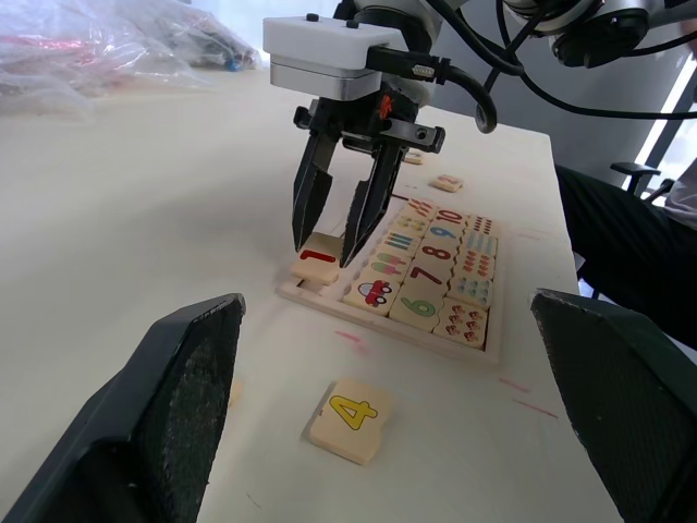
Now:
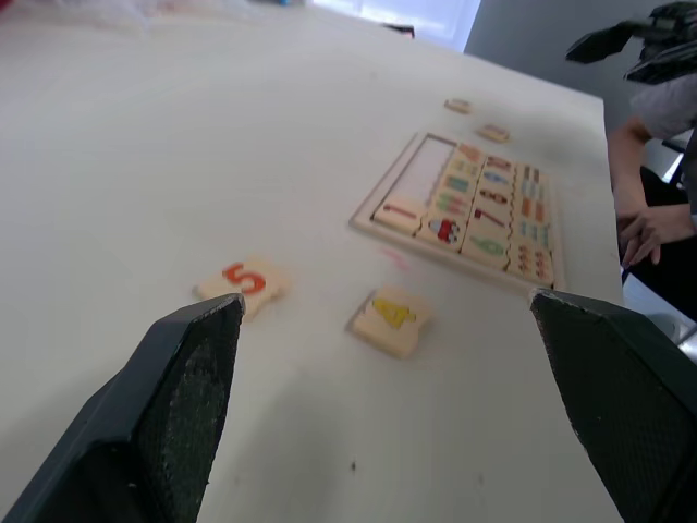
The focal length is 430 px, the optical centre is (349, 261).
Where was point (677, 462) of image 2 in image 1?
on the gripper
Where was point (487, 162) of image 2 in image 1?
[437, 216]
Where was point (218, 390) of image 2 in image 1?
on the gripper
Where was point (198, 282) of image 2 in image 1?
hidden
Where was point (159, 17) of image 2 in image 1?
[105, 96]
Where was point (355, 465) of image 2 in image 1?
out of view
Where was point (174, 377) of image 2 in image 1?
on the gripper
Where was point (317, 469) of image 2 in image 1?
out of view
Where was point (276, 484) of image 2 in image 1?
out of view
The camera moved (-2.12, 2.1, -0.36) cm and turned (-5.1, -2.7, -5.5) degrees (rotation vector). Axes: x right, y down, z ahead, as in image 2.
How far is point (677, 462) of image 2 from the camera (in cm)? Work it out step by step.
Same point in image 1: it moves with the camera, so can't triangulate
Depth by eye ≈ 6.1 cm
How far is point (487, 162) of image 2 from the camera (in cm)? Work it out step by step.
Same point in image 1: (437, 216)
Lens distortion: small
Without the rotation = (437, 216) rotated by (5.1, 2.7, 5.5) degrees = (465, 186)
Shift in y = 186 - 162 = 24 px
Pixels from centre = 186 - 261 = -75 px
Depth = (focal length * move down - pixels from centre * move ahead) / shift = (430 * 2.1 - (-75) * (-0.36)) / 24 = (903 - 27) / 24 = 876 / 24 = 36.5 cm
